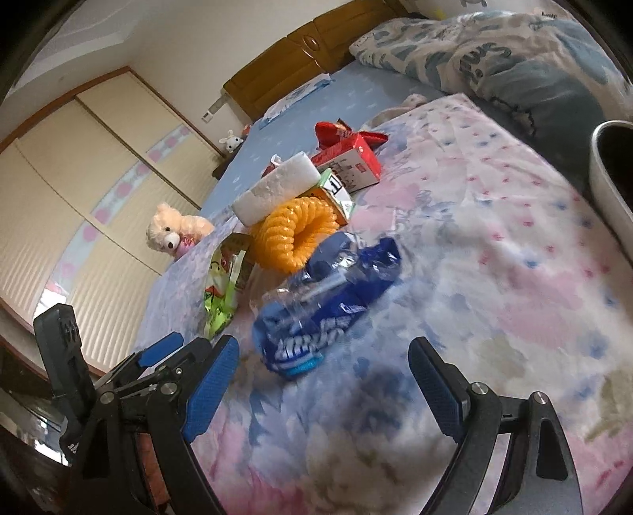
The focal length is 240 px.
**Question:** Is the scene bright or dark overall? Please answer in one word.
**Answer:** Bright

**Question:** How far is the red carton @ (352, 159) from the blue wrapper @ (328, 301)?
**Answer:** 6.0 in

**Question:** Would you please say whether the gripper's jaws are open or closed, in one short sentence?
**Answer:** The gripper's jaws are open.

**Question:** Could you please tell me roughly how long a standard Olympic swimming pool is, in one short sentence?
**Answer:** A standard Olympic swimming pool is 50 metres long.

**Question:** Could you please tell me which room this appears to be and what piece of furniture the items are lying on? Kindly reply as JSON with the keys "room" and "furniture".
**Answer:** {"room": "bedroom", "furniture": "bed"}

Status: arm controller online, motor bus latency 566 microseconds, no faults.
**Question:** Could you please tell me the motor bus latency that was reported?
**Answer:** 566 microseconds

